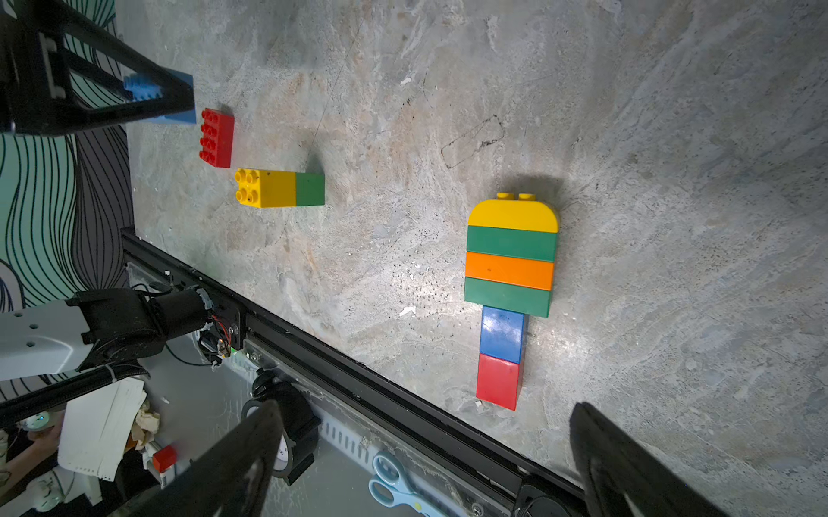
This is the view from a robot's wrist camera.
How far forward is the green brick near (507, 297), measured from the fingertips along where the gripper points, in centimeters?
12.1 cm

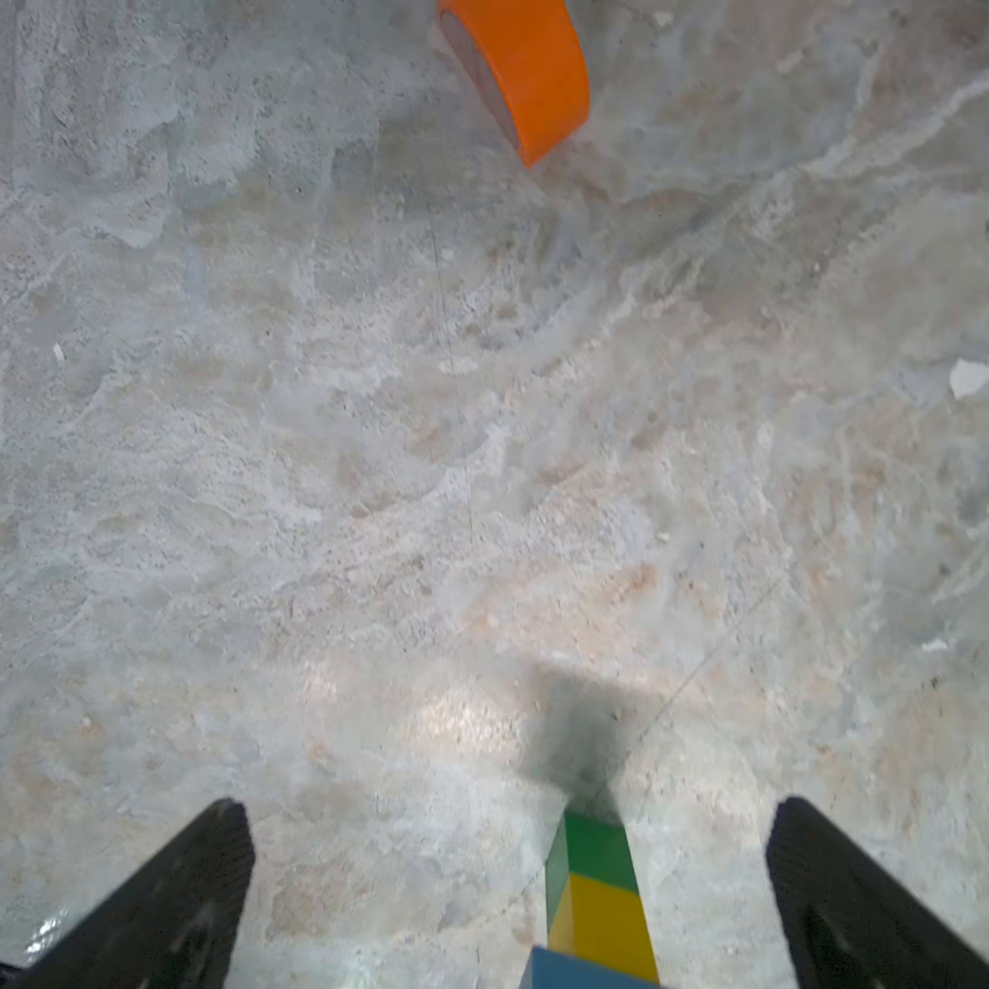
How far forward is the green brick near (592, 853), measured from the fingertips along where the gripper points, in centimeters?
9.5 cm

